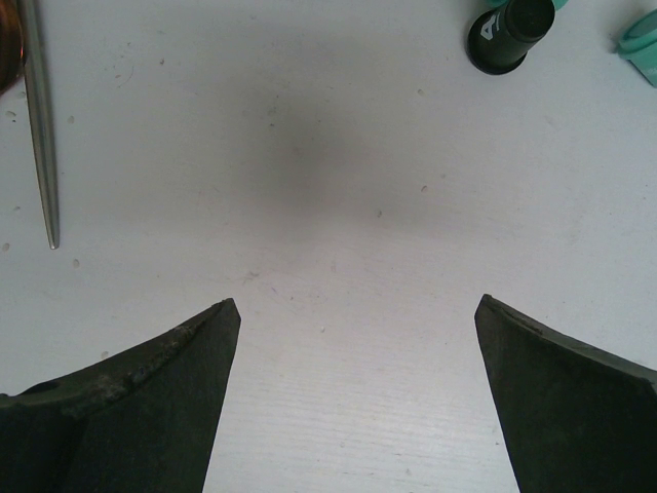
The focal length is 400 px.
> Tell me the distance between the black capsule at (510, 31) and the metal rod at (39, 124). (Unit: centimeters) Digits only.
25.7
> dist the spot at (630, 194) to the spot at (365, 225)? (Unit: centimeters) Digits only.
17.7
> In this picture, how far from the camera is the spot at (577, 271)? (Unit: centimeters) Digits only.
25.8
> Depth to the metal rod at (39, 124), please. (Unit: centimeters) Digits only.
21.8
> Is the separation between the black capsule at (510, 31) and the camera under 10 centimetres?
no
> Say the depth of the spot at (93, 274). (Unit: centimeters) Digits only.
22.7
